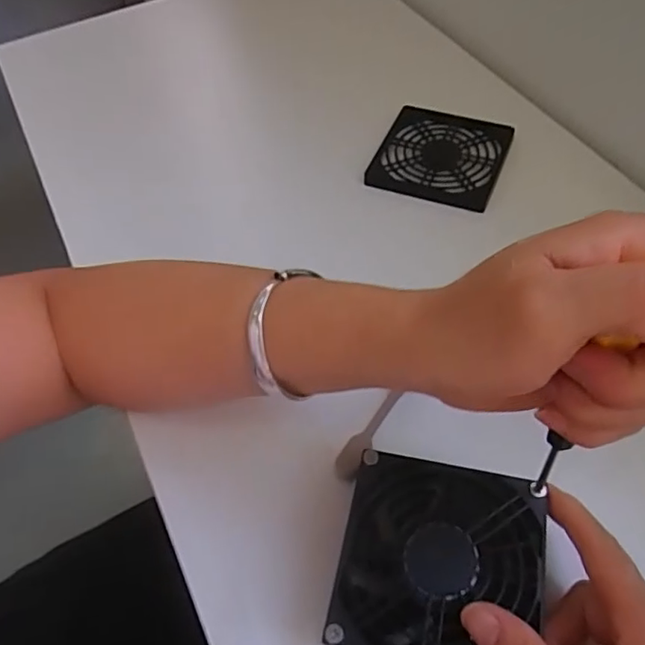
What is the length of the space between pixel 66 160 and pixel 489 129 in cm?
61.6

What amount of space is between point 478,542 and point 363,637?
6.7 cm

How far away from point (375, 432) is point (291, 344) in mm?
100

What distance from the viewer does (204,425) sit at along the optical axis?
13.43 inches

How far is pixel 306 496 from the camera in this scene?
313mm

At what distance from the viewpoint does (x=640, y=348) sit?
180 millimetres

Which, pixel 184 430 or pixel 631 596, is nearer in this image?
pixel 631 596

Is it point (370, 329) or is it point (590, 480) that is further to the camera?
point (590, 480)

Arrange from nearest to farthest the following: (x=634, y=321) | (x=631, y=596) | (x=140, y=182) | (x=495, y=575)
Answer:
(x=634, y=321) → (x=631, y=596) → (x=495, y=575) → (x=140, y=182)

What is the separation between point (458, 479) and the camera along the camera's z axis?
0.284m

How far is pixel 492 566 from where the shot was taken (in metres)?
0.259

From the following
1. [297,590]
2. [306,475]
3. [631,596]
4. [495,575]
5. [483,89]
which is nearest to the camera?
[631,596]

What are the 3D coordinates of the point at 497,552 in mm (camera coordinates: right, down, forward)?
(82, 107, 264)

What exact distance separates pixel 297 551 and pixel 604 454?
17.9 centimetres

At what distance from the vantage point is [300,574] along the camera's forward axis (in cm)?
29.2

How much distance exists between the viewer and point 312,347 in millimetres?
241

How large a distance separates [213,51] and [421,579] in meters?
0.666

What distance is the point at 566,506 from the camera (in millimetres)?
266

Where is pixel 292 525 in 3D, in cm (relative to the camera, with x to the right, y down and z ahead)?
(-1.6, 10.9, 30.7)

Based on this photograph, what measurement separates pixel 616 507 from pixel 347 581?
15.4 cm

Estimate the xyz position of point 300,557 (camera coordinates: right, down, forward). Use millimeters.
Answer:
(-11, 122, 297)

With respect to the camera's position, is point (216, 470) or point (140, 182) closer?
point (216, 470)

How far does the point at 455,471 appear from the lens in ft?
0.938
